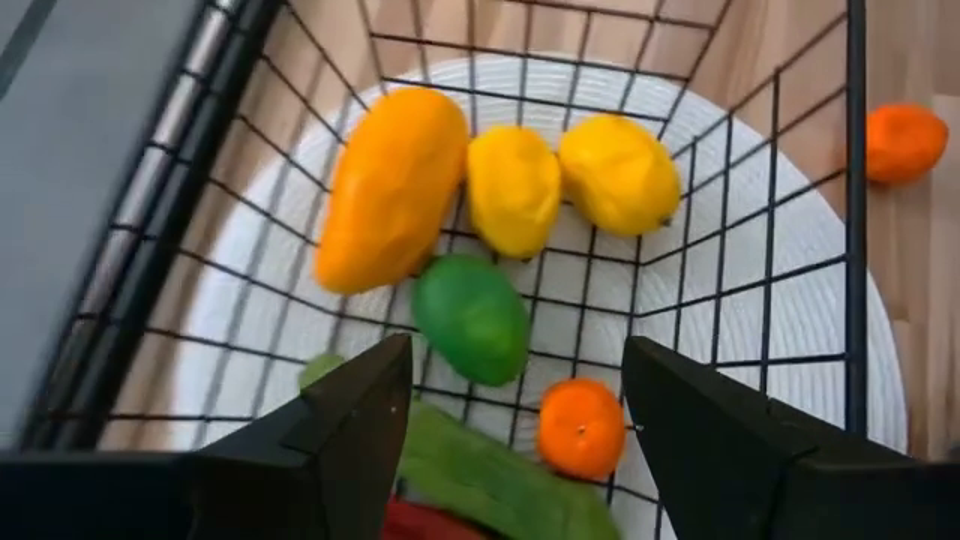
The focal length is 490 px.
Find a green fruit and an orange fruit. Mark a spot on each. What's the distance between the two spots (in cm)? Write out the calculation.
Green fruit: pixel (473, 317), depth ≈ 21.9 cm
Orange fruit: pixel (392, 186), depth ≈ 22.6 cm
Gap across the image ≈ 7.1 cm
Depth gap = 22.6 − 21.9 = 0.7 cm
Distance = √(gap across the image² + depth gap²) = √(7.1² + 0.7²) = 7.1 cm
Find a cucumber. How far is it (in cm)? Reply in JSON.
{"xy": [480, 480], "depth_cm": 20.8}
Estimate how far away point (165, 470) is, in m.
0.034
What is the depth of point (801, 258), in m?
0.266
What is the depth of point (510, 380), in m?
0.224
